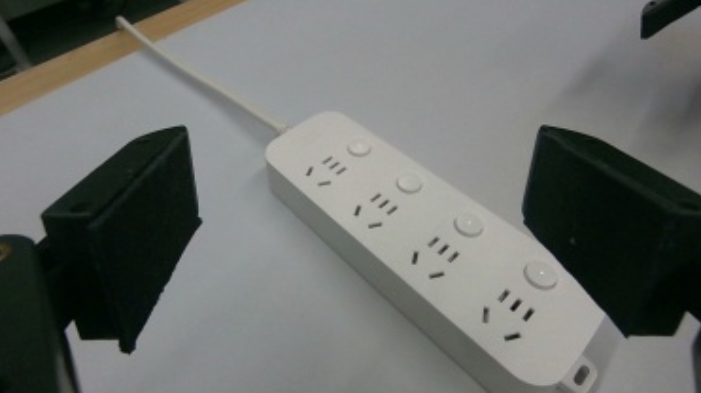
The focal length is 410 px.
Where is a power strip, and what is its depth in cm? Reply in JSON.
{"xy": [467, 274], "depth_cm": 20.5}
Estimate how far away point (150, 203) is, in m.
0.080
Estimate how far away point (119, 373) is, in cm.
20.8
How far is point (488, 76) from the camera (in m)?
0.369
